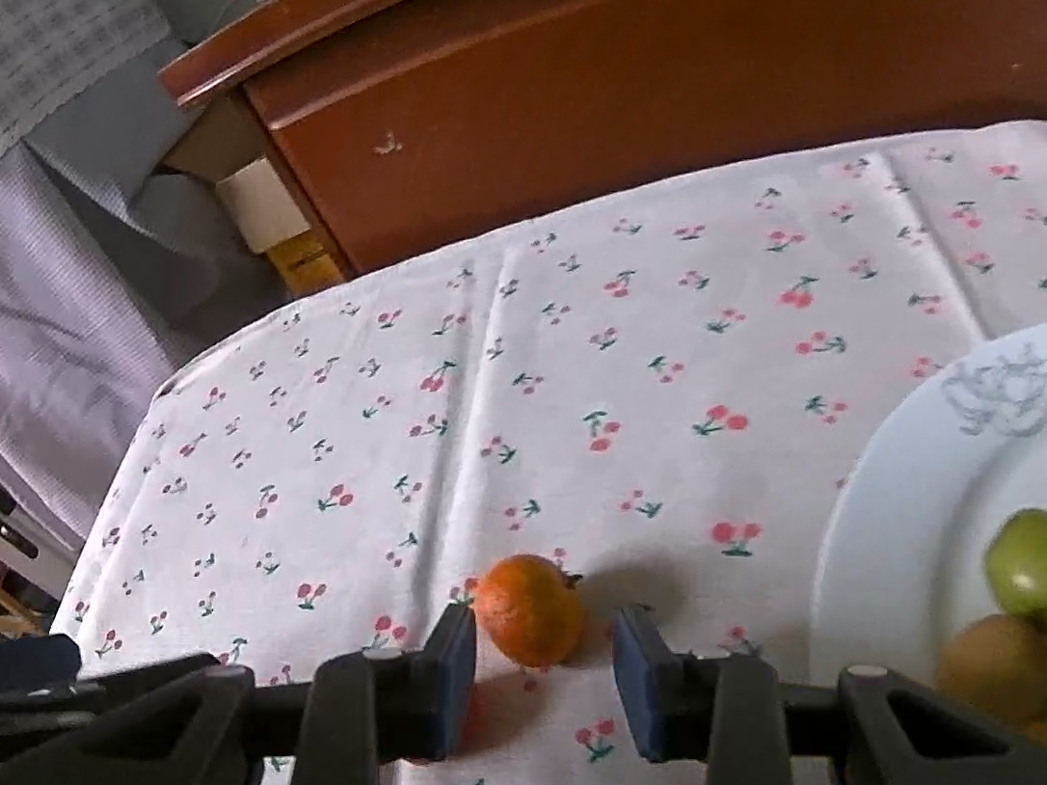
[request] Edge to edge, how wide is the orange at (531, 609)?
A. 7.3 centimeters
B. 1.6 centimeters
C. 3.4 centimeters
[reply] C
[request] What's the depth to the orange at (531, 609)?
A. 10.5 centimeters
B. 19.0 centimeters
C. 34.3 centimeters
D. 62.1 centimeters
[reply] B
